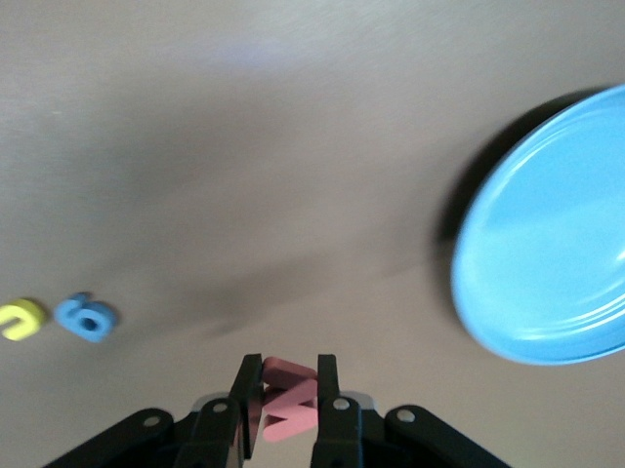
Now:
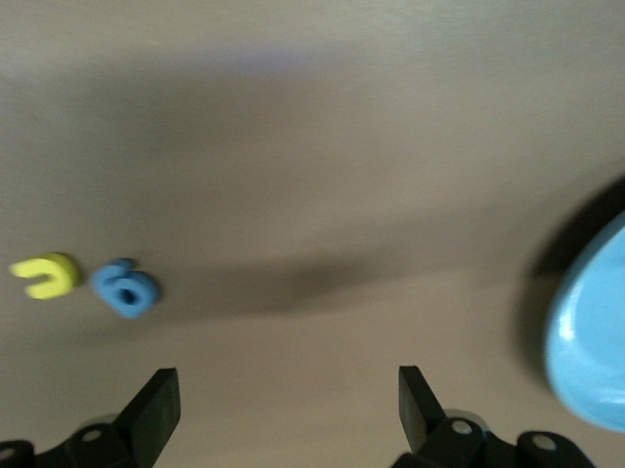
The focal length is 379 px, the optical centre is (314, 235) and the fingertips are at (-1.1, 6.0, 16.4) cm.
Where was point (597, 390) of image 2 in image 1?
[513, 330]
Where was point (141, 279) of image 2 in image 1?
[98, 307]
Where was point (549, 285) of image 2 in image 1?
[452, 245]
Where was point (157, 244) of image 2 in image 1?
[105, 275]
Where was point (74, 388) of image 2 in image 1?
[61, 413]
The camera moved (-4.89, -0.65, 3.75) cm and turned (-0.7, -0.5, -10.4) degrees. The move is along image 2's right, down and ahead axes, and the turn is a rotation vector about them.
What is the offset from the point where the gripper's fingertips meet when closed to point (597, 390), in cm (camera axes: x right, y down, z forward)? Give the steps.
Same point in image 1: (513, 330)
Lens distortion: small
Corrected for the turn = (513, 330) rotated by (0.7, 0.5, 10.4) degrees = (496, 360)
Parallax in x = 496 − 597 = -101 px
Pixels from centre = 496 − 314 = 182 px
Depth = (focal length × move right − pixels from centre × move ahead) / parallax = (379 × (-4.89) − 182 × 3.75) / (-101) = (-1853.31 − 682.5) / (-101) = -2535.81 / (-101) = 25.1 cm
Right of the camera ≈ 19.0 cm
Down from the camera ≈ 10.4 cm
From the fingertips = (right, down, depth) − fingertips = (19.0, 10.4, 25.1) − (-1.1, 6.0, 16.4) = (20.1, 4.4, 8.7) cm
Is that point where the fingertips would close? no
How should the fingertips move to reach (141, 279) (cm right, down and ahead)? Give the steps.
Same point in image 1: (98, 307)
Lens distortion: small
Corrected for the turn = (98, 307) rotated by (0.7, 0.5, 10.4) degrees = (94, 262)
Parallax in x = 94 − 141 = -47 px
Pixels from centre = 94 − 314 = -220 px
Depth = (focal length × move right − pixels from centre × move ahead) / parallax = (379 × (-4.89) − (-220) × 3.75) / (-47) = (-1853.31 − (-825)) / (-47) = -1028.31 / (-47) = 21.9 cm
Right of the camera = (x − centre x) × depth / focal length = (141 − 314) × 21.9 / 379 = -10.0 cm
Down from the camera = (y − centre y) × depth / focal length = (279 − 235) × 21.9 / 379 = 2.5 cm
From the fingertips = (right, down, depth) − fingertips = (-10.0, 2.5, 21.9) − (-1.1, 6.0, 16.4) = (-8.9, -3.5, 5.5) cm
Is that point where the fingertips would close? no
